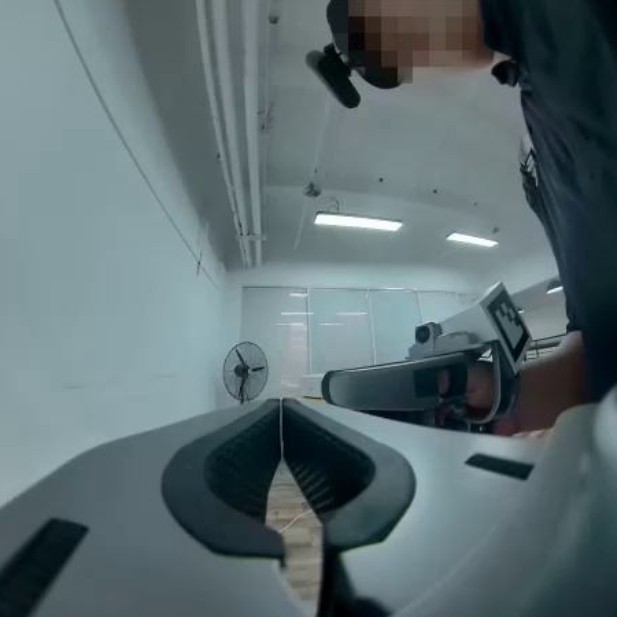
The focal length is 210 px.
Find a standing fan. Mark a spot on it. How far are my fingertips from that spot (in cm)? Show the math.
Where the fingertips would meet: at (295, 397), depth: about 11.0 cm
Standing fan: at (246, 370), depth: about 262.3 cm
Ahead = object depth - fingertip depth = 262.3 - 11.0 = 251.3 cm
Right of the fingertips: about -46.7 cm
Down from the fingertips: about 84.8 cm
Straight-line distance = sqrt(ahead^2 + right^2 + down^2) = sqrt(251.3^2 + (-46.7)^2 + 84.8^2) = 269.3 cm
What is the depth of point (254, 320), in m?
3.223
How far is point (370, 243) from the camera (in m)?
3.687
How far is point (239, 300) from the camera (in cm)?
323.5
